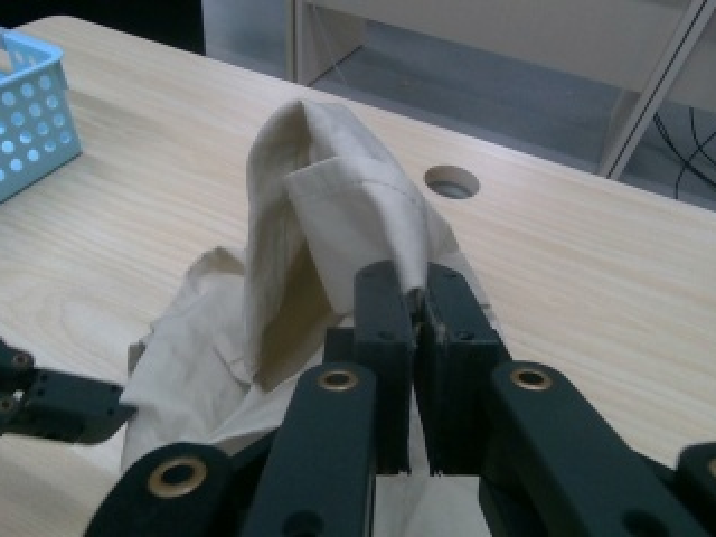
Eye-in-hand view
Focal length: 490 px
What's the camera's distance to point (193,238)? Its depth is about 355 millimeters.
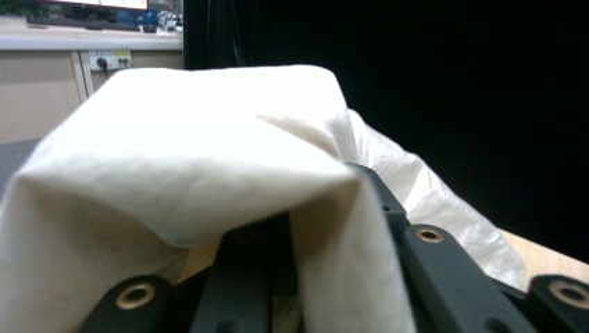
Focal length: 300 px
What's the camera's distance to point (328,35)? Its depth is about 1077 millimeters.
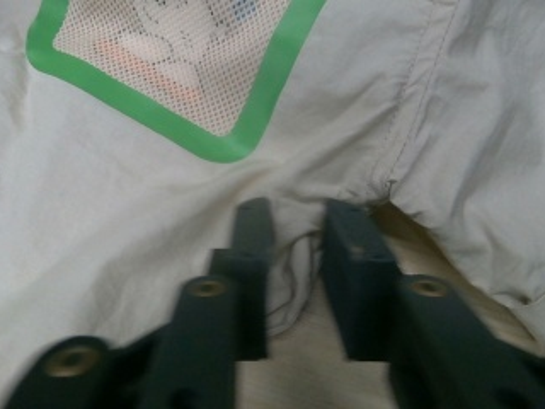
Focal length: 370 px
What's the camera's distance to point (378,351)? Its depth is about 75 millimeters.
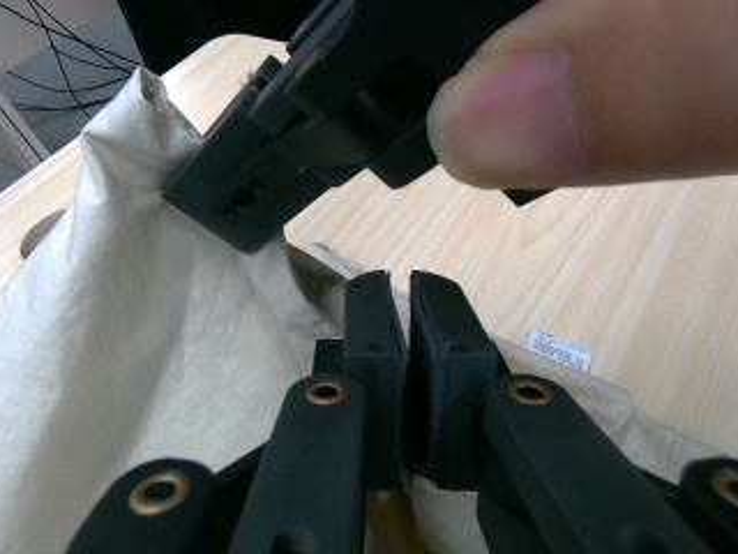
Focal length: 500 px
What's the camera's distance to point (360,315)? Its depth is about 89 millimeters.
